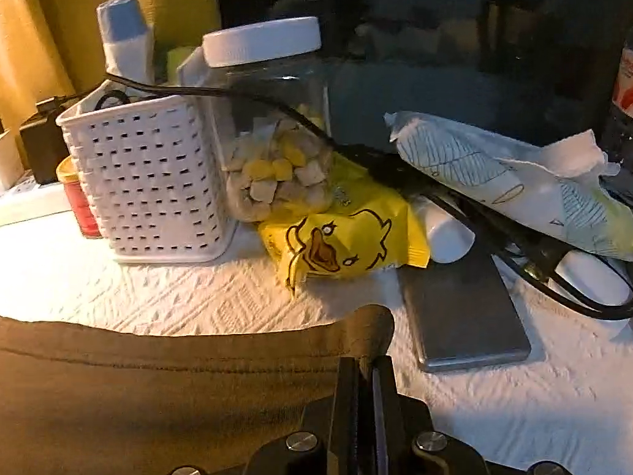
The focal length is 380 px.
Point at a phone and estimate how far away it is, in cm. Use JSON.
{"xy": [459, 309], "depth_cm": 21.0}
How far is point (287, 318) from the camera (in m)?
0.209
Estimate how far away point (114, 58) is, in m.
0.182
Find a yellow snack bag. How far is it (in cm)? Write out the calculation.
Position in the image: (342, 241)
Edges: (259, 234), (412, 205)
Apparent size = sqrt((412 - 259)^2 + (234 - 205)^2) = 156 px
Physical size: about 9.2 cm
Distance from the camera = focal length * physical size / apparent size = 380 * 9.2 / 156 = 22.4 cm
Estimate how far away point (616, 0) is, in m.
0.307
